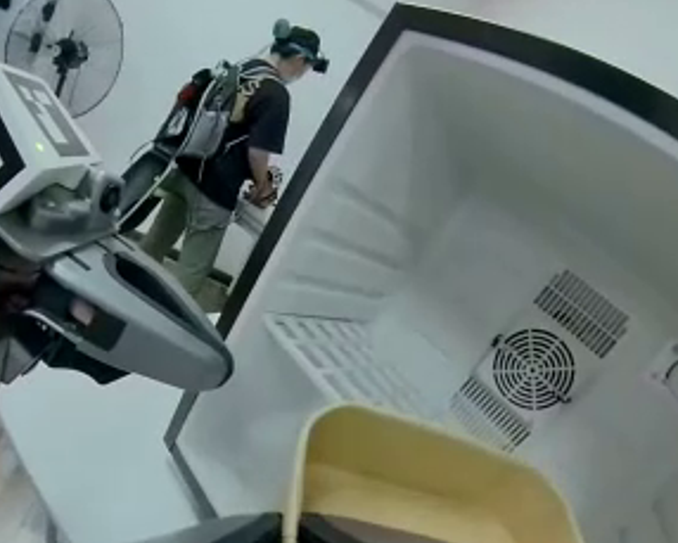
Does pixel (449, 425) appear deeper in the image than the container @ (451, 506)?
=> yes
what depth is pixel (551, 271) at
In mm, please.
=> 345 mm
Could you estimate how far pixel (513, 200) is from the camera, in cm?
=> 37.0 cm
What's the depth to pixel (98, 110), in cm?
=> 198.5 cm
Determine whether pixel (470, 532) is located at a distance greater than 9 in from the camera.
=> no
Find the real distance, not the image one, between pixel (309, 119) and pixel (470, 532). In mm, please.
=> 2422 mm
